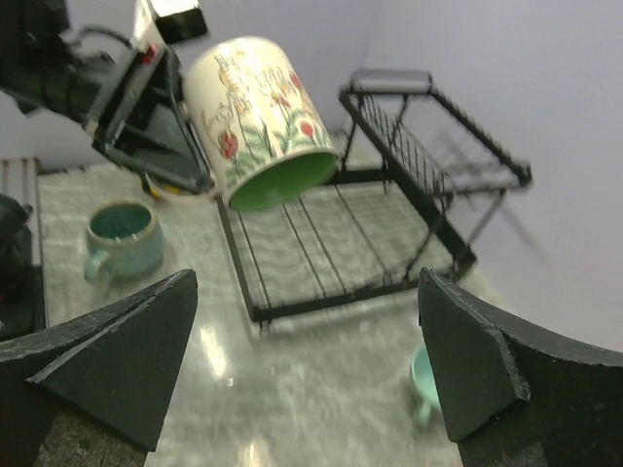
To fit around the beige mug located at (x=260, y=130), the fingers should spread 93 millimetres.
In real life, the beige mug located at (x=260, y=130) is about 136 millimetres long.
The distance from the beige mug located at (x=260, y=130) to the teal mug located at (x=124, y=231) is 423 millimetres.
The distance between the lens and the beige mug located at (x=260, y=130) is 280 millimetres.
